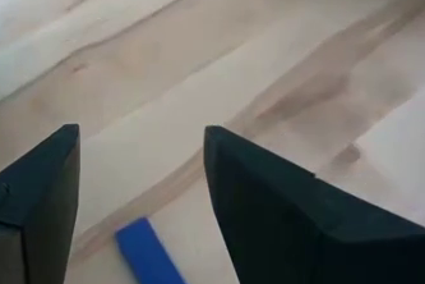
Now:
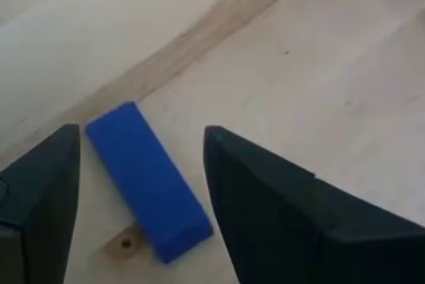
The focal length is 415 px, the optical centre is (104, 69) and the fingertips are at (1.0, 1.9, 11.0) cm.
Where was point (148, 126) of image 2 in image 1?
[155, 234]
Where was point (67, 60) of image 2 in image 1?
[102, 183]
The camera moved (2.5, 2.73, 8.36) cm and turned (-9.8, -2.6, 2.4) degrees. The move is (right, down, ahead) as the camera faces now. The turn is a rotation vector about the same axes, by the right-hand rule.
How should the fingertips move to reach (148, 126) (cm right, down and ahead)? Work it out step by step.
In image 1: (155, 234)
Lens distortion: small
With the camera's turn undone = (155, 234) rotated by (9.8, 2.6, -2.4) degrees = (176, 155)
Parallax in y = 155 - 126 = 29 px
Pixels from centre = 155 - 69 = 86 px
Depth = (focal length * move down - pixels from centre * move ahead) / parallax = (415 * 2.73 - 86 * 8.36) / 29 = (1132.95 - 718.96) / 29 = 413.99 / 29 = 14.3 cm
Right of the camera = (x - centre x) * depth / focal length = (148 - 104) * 14.3 / 415 = 1.5 cm
Down from the camera = (y - centre y) * depth / focal length = (126 - 69) * 14.3 / 415 = 2.0 cm
From the fingertips = (right, down, depth) - fingertips = (1.5, 2.0, 14.3) - (1.0, 1.9, 11.0) = (0.5, 0.1, 3.3) cm
If I closed now, would that point be between the fingertips? no
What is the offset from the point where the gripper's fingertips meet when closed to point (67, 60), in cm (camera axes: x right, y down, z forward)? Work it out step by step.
In image 1: (102, 183)
Lens distortion: small
With the camera's turn undone = (102, 183) rotated by (9.8, 2.6, -2.4) degrees = (124, 109)
Parallax in x = 124 - 67 = 57 px
Pixels from centre = 124 - 104 = 20 px
Depth = (focal length * move right - pixels from centre * move ahead) / parallax = (415 * 2.5 - 20 * 8.36) / 57 = (1037.5 - 167.2) / 57 = 870.3 / 57 = 15.3 cm
Right of the camera = (x - centre x) * depth / focal length = (67 - 104) * 15.3 / 415 = -1.4 cm
Down from the camera = (y - centre y) * depth / focal length = (60 - 69) * 15.3 / 415 = -0.3 cm
From the fingertips = (right, down, depth) - fingertips = (-1.4, -0.3, 15.3) - (1.0, 1.9, 11.0) = (-2.4, -2.2, 4.3) cm
If I closed now, would that point be between the fingertips? no
